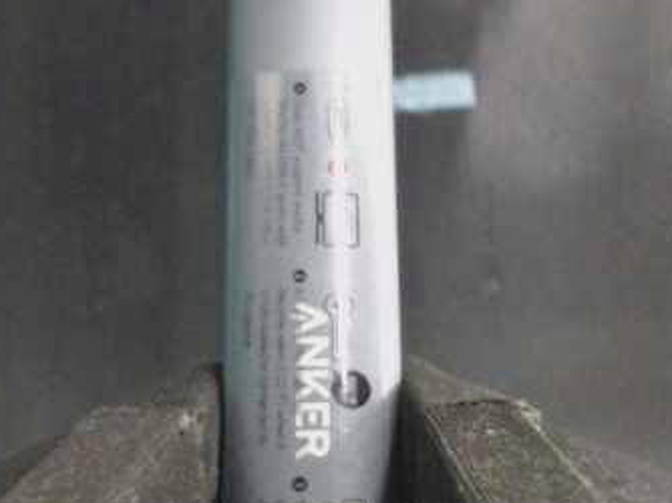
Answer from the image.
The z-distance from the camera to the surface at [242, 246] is 5.9 inches.
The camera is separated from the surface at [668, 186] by 9.1 inches.
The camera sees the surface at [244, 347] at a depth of 5.8 inches.
